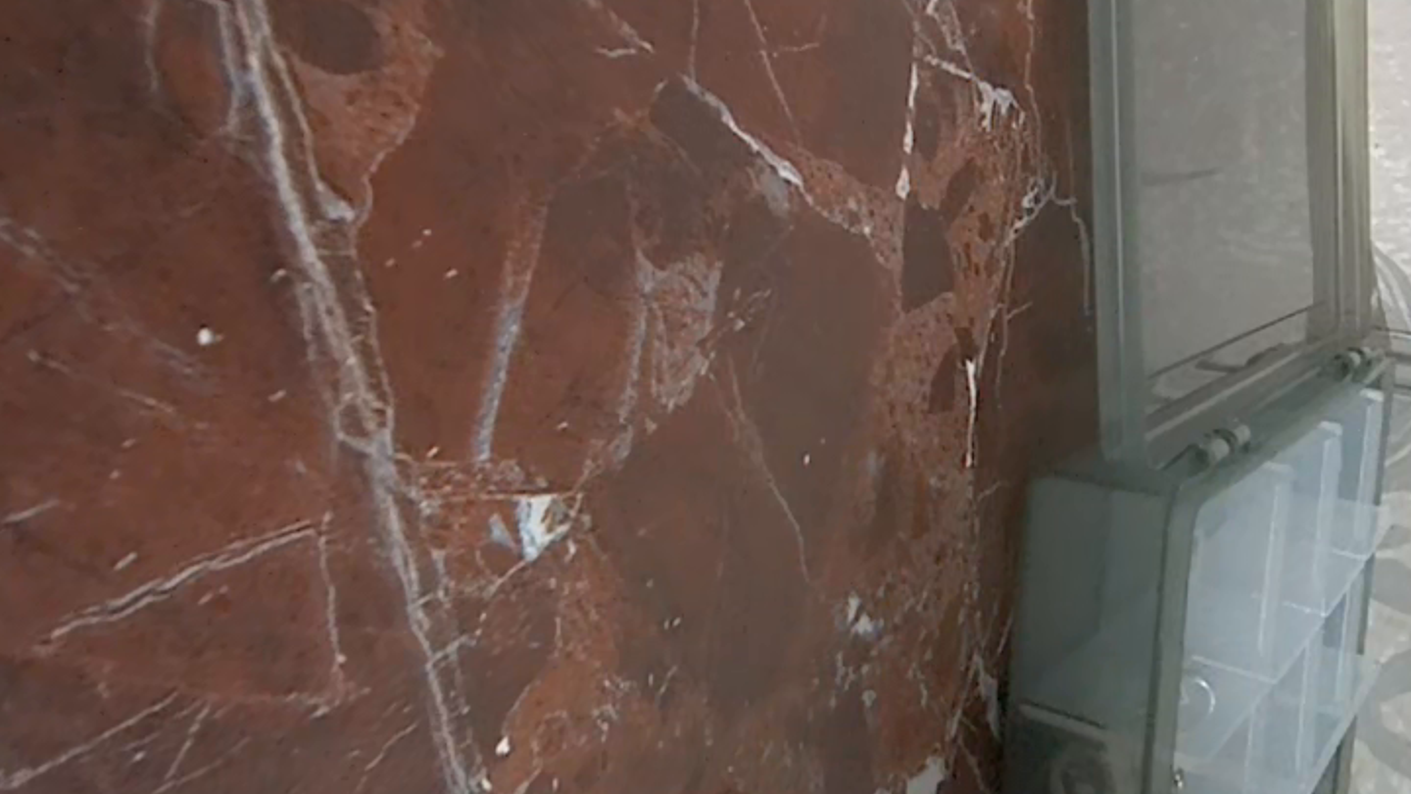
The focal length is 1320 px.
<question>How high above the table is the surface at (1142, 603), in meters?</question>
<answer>0.038 meters</answer>
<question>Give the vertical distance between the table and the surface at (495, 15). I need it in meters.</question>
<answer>0.000 meters</answer>
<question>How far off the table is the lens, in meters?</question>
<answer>0.143 meters</answer>
